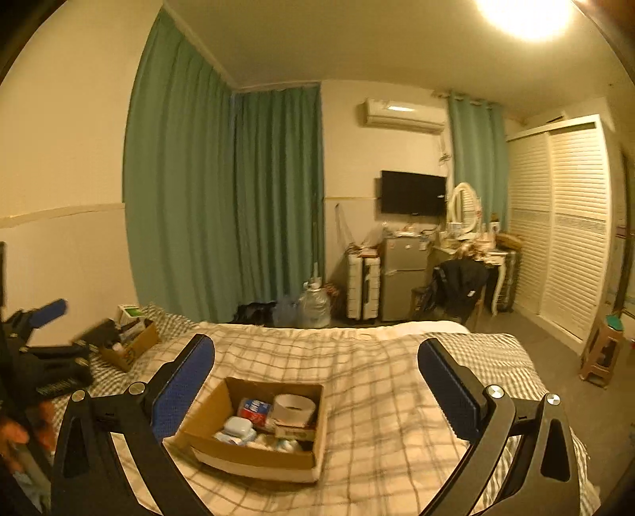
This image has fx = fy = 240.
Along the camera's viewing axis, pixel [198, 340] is 10 centimeters out.
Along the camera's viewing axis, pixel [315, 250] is 252 centimeters out.
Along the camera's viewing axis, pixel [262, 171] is 236 centimeters out.
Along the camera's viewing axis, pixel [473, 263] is 134 centimeters out.
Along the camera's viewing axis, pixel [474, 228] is 224 centimeters out.
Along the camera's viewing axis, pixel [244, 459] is 27 centimeters out.
